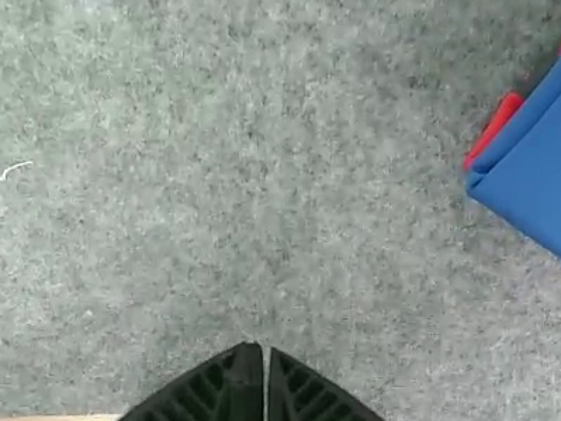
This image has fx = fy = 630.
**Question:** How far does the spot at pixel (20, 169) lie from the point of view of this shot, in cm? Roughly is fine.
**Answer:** 22cm

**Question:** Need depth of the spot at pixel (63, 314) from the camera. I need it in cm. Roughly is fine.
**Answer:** 23cm

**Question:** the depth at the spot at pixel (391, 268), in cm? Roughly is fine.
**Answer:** 23cm

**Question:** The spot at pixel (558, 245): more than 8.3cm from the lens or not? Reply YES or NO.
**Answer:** YES

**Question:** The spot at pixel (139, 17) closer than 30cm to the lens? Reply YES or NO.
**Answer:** YES

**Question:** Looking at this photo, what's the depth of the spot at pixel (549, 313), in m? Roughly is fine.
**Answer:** 0.23m

